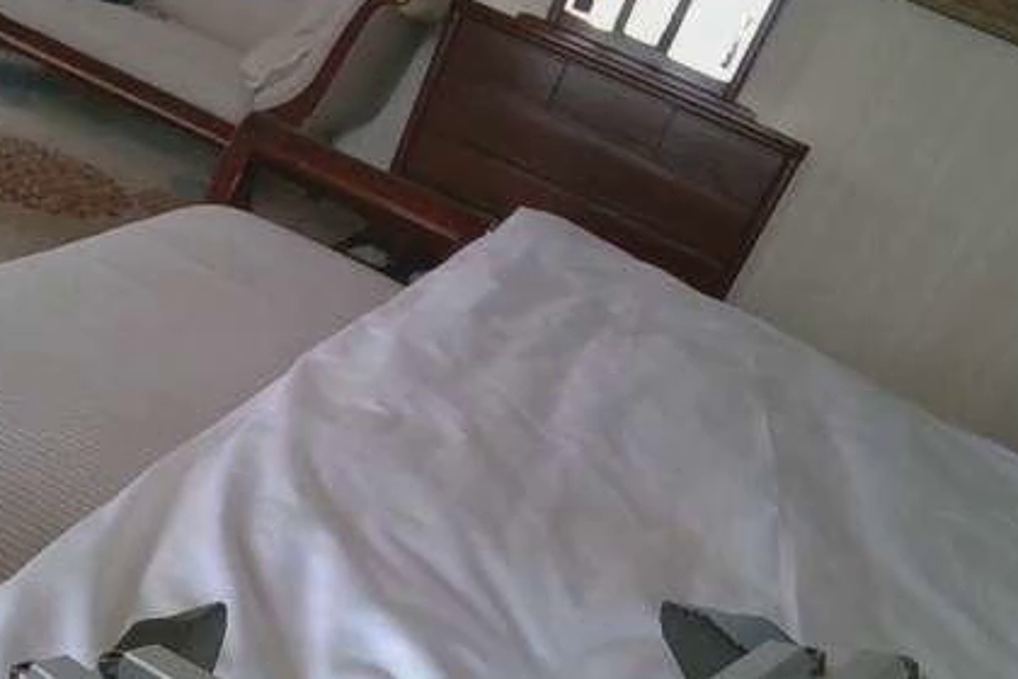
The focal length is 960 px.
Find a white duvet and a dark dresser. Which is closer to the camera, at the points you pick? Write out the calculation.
White duvet: pixel (548, 444), depth ≈ 81.0 cm
Dark dresser: pixel (532, 117), depth ≈ 298.7 cm
Comparison: 81.0 < 298.7
Closer to the camera: white duvet
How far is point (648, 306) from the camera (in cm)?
132.8
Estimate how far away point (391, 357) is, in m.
0.881
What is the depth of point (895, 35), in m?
3.052
